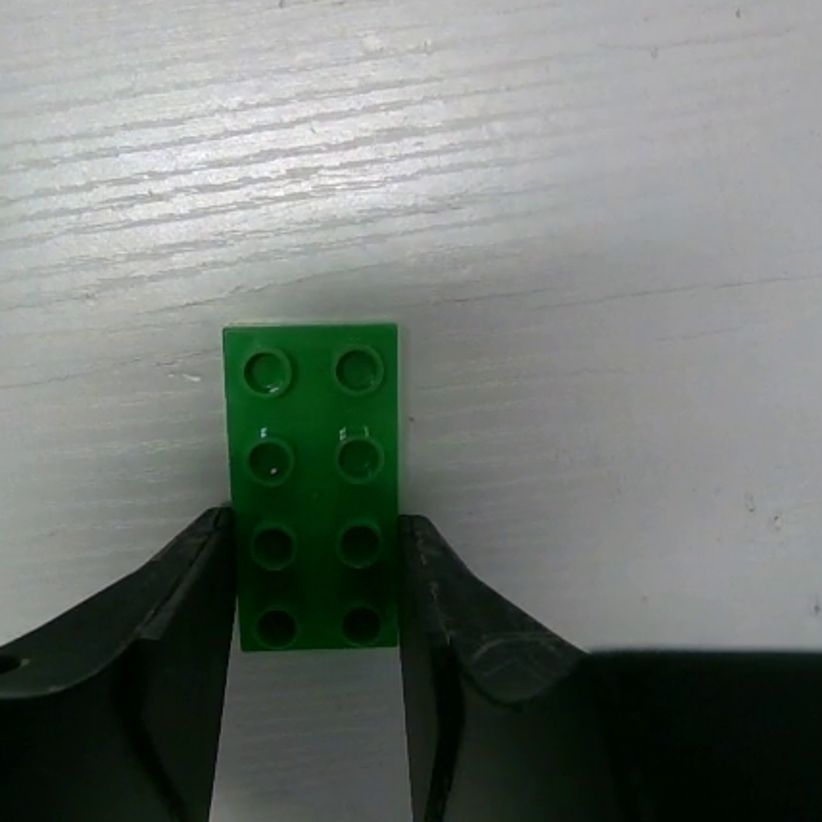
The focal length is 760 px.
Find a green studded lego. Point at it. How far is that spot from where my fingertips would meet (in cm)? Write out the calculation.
Where the fingertips would meet: pixel (317, 530), depth ≈ 14.9 cm
Green studded lego: pixel (310, 388), depth ≈ 13.4 cm
Forward = object depth − fingertip depth = 13.4 − 14.9 = -1.5 cm
Right of the fingertips ≈ -0.1 cm
Down from the fingertips ≈ -2.7 cm
Distance = √(forward² + right² + down²) = √((-1.5)² + (-0.1)² + (-2.7)²) = 3.1 cm
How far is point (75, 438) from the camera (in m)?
0.147
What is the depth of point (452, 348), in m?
0.145
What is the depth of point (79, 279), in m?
0.140
